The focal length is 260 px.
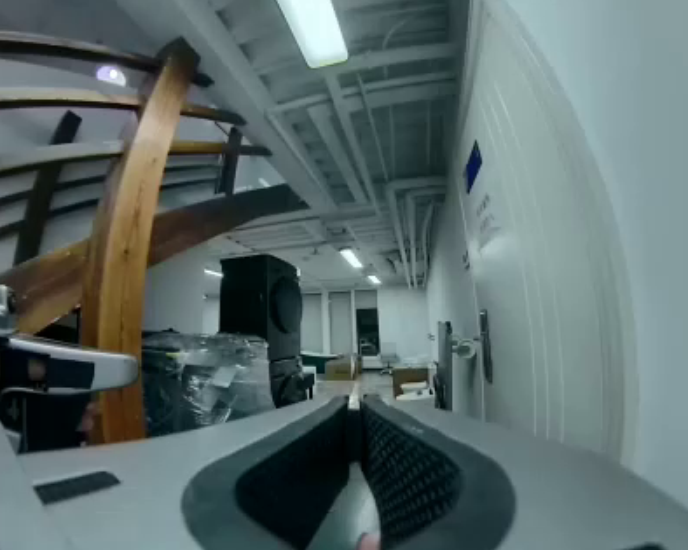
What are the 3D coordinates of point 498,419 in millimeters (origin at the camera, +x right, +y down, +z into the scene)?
(639, 616, 929)

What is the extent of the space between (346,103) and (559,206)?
1263 millimetres

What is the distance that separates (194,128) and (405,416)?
3.573 meters

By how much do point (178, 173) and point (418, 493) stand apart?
3340mm

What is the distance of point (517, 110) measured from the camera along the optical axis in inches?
21.61

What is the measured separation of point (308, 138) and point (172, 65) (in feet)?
4.045

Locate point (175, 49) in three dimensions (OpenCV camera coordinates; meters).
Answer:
(-0.747, -0.962, 0.825)

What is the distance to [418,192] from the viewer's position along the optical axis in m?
2.173

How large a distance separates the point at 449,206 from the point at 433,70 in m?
1.053

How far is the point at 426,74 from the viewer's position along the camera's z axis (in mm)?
1133

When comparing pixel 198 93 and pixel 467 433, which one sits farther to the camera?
pixel 198 93

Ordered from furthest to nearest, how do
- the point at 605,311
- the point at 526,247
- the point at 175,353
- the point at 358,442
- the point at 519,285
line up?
the point at 175,353 > the point at 519,285 > the point at 526,247 > the point at 605,311 > the point at 358,442

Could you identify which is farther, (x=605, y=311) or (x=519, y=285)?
(x=519, y=285)

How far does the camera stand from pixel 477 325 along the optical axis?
1.359 meters

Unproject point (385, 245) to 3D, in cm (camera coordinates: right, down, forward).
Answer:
(58.4, -42.3, 371.9)

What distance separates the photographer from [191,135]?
2.618 meters

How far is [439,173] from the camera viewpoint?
199.8cm

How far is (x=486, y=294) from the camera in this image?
107.7 cm

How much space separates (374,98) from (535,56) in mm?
1060

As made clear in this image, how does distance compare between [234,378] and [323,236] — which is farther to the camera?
[323,236]

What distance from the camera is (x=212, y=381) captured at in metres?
1.042

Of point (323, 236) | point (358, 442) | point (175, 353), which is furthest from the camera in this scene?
point (323, 236)

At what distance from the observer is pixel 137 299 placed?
0.733m
